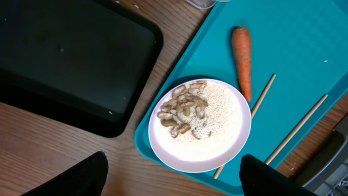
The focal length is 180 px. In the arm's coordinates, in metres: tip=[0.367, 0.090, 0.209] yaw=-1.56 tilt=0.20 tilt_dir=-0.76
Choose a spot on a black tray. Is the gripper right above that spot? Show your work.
Black tray: pixel (71, 60)
Spot straight below the gripper: (156, 79)
Offset right in the image ≈ -0.130 m
Offset up in the image ≈ 0.032 m
Image right, in the arm's axes = (cos(yaw), sin(yaw)) = (cos(-1.56), sin(-1.56)) = (0.011, -1.000)
Image up, in the arm's axes = (-sin(yaw), cos(yaw)) = (1.000, 0.011)
Move = offset right × image right + offset up × image up = -0.130 × (0.011, -1.000) + 0.032 × (1.000, 0.011) = (0.031, 0.130) m
Target = tip + move = (0.367, 0.090) + (0.031, 0.130) = (0.398, 0.220) m
Distance to move = √(0.031² + 0.130²) = 0.134 m
Lined up (within 0.02 m)? 0.134 ≥ 0.02, so no
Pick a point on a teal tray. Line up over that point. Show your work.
Teal tray: pixel (304, 43)
Spot straight below the gripper: (156, 79)
Offset right in the image ≈ 0.258 m
Offset up in the image ≈ 0.060 m
Image right, in the arm's axes = (cos(yaw), sin(yaw)) = (cos(-1.56), sin(-1.56)) = (0.011, -1.000)
Image up, in the arm's axes = (-sin(yaw), cos(yaw)) = (1.000, 0.011)
Move = offset right × image right + offset up × image up = 0.258 × (0.011, -1.000) + 0.060 × (1.000, 0.011) = (0.063, -0.257) m
Target = tip + move = (0.367, 0.090) + (0.063, -0.257) = (0.430, -0.167) m
Distance to move = √(0.063² + (-0.257)²) = 0.265 m
Lined up before the move (within 0.02 m)? 0.265 ≥ 0.02, so no
